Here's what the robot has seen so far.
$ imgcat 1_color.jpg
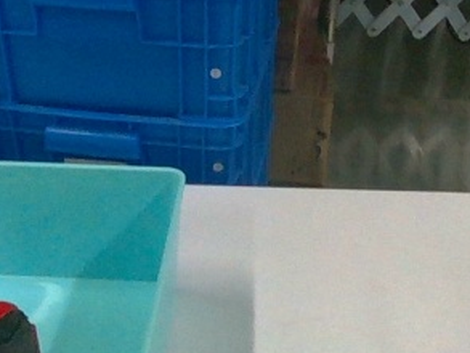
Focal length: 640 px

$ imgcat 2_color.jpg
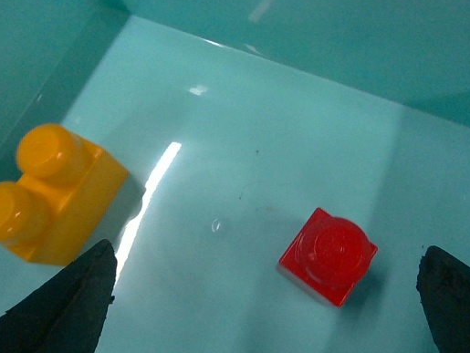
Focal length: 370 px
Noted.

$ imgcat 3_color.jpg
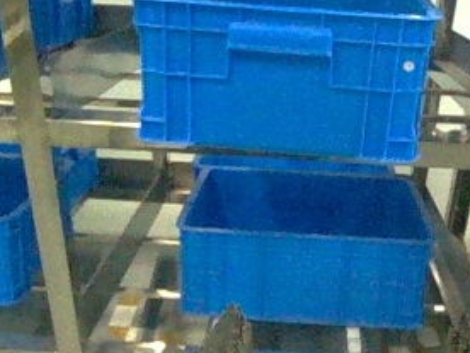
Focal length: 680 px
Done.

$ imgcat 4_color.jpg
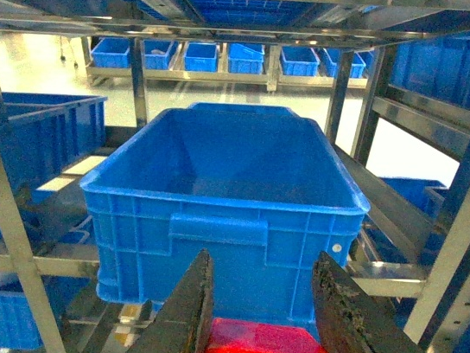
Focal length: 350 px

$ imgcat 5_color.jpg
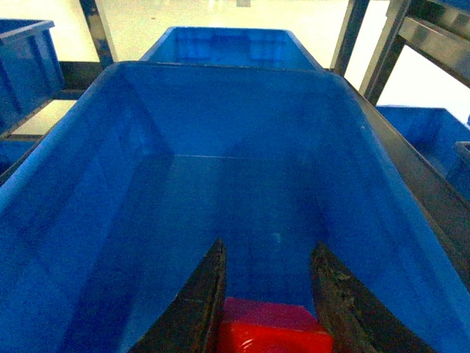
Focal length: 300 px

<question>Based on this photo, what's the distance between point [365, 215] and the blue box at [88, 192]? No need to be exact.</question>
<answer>30 cm.</answer>
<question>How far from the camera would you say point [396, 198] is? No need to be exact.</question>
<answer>24 cm.</answer>
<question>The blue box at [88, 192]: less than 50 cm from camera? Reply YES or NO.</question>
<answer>YES.</answer>
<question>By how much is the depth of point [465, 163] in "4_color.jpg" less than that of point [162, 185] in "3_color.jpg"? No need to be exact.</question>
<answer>123 cm.</answer>
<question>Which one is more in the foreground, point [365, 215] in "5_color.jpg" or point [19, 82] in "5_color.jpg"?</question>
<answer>Point [365, 215] in "5_color.jpg".</answer>
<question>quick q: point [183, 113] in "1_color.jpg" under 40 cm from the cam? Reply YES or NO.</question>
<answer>NO.</answer>
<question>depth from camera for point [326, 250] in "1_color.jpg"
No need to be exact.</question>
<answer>56 cm.</answer>
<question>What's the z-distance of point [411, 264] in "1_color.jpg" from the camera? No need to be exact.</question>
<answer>55 cm.</answer>
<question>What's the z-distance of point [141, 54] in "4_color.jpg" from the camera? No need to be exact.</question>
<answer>112 cm.</answer>
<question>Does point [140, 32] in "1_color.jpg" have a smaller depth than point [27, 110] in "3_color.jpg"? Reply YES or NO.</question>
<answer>YES.</answer>
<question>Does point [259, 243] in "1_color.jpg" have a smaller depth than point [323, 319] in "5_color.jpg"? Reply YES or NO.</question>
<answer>NO.</answer>
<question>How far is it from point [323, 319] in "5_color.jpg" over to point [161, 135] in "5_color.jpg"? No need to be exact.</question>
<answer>46 cm.</answer>
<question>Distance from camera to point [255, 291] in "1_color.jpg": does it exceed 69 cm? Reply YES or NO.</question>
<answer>NO.</answer>
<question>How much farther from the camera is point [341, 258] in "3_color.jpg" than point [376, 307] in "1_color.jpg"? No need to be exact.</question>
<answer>59 cm.</answer>
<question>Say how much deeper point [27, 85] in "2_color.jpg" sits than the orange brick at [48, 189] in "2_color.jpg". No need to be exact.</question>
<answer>6 cm.</answer>
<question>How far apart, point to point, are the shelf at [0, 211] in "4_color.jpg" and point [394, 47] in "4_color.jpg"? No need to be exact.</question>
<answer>105 cm.</answer>
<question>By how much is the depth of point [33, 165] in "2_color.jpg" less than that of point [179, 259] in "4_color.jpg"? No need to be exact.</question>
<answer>25 cm.</answer>
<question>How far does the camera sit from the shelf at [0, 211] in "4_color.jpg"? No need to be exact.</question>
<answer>49 cm.</answer>
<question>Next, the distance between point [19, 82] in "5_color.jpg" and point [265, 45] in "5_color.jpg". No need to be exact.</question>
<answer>61 cm.</answer>
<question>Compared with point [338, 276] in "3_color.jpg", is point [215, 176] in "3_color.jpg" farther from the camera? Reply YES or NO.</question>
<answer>YES.</answer>
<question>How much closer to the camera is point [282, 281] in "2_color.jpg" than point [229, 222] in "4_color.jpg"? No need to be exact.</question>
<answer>18 cm.</answer>
